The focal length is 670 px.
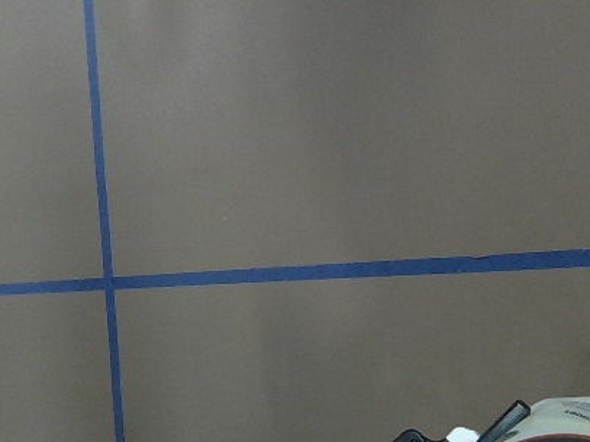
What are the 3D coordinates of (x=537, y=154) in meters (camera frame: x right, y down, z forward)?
(0.137, -0.038, 0.372)

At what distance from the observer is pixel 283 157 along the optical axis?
46.1 cm

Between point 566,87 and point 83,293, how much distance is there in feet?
1.328

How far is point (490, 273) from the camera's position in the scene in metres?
0.384

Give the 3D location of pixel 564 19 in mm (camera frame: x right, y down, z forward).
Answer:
(149, -111, 364)

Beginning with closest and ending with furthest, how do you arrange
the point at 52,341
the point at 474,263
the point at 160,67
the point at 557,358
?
1. the point at 557,358
2. the point at 474,263
3. the point at 160,67
4. the point at 52,341

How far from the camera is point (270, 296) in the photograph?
467 mm

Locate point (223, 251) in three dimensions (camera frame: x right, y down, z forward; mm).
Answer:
(-51, 22, 489)

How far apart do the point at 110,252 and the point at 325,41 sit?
24.3 centimetres

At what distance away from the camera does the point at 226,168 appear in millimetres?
487

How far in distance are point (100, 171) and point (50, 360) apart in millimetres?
172

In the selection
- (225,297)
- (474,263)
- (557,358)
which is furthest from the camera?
(225,297)

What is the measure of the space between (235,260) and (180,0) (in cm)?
19.5

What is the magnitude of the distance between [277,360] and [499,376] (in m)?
0.156

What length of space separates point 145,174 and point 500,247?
0.280 metres

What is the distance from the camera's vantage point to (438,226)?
0.402 m

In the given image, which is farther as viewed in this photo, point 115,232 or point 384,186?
point 115,232

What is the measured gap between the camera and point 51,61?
0.583 metres

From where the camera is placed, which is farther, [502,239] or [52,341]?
[52,341]

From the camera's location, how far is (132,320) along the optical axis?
0.536 m

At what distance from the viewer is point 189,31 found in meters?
0.505

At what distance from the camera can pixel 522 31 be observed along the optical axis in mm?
376

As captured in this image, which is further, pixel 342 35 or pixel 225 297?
pixel 225 297
